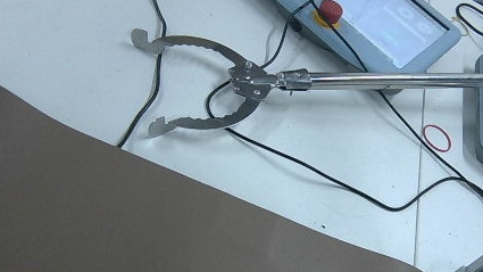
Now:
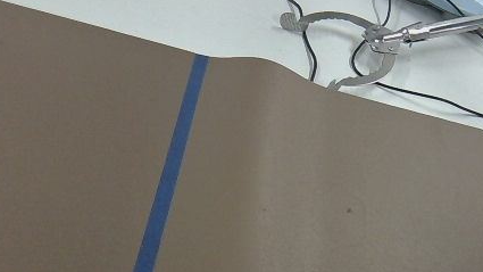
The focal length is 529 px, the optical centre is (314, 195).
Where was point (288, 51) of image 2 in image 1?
[127, 74]
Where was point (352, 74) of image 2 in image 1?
[199, 114]
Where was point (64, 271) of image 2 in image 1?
out of view
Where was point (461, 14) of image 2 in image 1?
[365, 69]
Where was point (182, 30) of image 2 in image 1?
out of view
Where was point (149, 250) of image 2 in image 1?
out of view
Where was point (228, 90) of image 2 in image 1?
out of view
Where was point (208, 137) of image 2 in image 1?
out of view
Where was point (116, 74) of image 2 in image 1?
out of view
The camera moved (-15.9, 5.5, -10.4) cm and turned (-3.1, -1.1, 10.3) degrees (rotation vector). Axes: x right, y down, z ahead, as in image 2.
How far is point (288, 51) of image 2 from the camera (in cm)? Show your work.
In image 1: (127, 74)
Lens distortion: small
With the camera's turn undone = (127, 74) rotated by (3.1, 1.1, -10.3) degrees = (115, 79)
Disparity in x = 115 - 288 = -173 px
Pixels from centre = 115 - 314 = -199 px
Depth = (focal length * move right - pixels from centre * move ahead) / disparity = (529 * (-15.9) - (-199) * (-10.4)) / (-173) = (-8411.1 - 2069.6) / (-173) = -10480.7 / (-173) = 60.6 cm
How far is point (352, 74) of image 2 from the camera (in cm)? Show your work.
In image 1: (199, 114)
Lens distortion: small
With the camera's turn undone = (199, 114) rotated by (3.1, 1.1, -10.3) degrees = (193, 106)
Disparity in x = 193 - 352 = -159 px
Pixels from centre = 193 - 314 = -121 px
Depth = (focal length * move right - pixels from centre * move ahead) / disparity = (529 * (-15.9) - (-121) * (-10.4)) / (-159) = (-8411.1 - 1258.4) / (-159) = -9669.5 / (-159) = 60.8 cm
